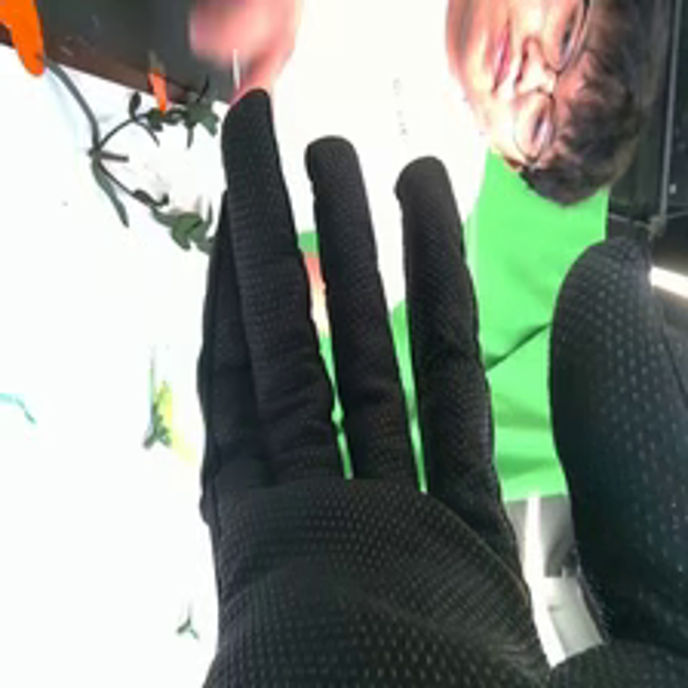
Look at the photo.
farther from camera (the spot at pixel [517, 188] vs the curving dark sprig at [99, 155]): the spot at pixel [517, 188]
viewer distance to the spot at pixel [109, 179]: 7 in
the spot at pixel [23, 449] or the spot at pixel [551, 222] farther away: the spot at pixel [551, 222]
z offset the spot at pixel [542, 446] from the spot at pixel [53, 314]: 41 in
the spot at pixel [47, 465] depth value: 5 in
